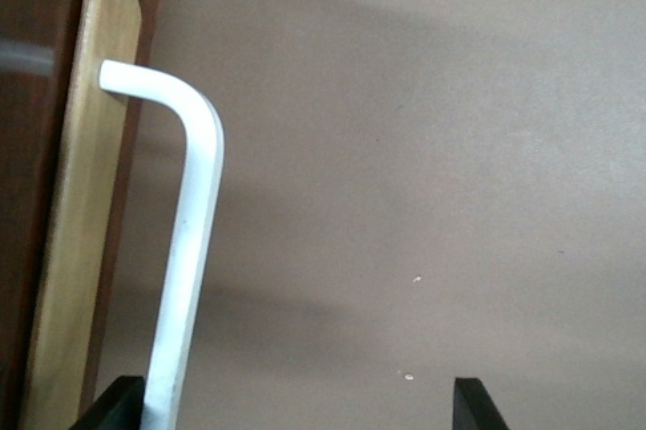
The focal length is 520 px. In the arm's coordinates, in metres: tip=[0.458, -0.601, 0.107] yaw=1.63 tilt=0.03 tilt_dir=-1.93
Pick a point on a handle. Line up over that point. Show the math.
Handle: pixel (192, 271)
Going straight down, the gripper lands at: (322, 308)
Error right in the image ≈ -0.023 m
Error up in the image ≈ 0.050 m
Image right, in the arm's axes = (cos(yaw), sin(yaw)) = (cos(1.63), sin(1.63)) = (-0.059, 0.998)
Image up, in the arm's axes = (-sin(yaw), cos(yaw)) = (-0.998, -0.059)
Move = error right * image right + error up * image up = -0.023 * (-0.059, 0.998) + 0.050 * (-0.998, -0.059) = (-0.049, -0.026) m
New position = tip + move = (0.458, -0.601) + (-0.049, -0.026) = (0.409, -0.627) m
Distance to move = sqrt((-0.049)^2 + (-0.026)^2) = 0.055 m
Lined up already (within 0.02 m)? 0.055 >= 0.02, so no
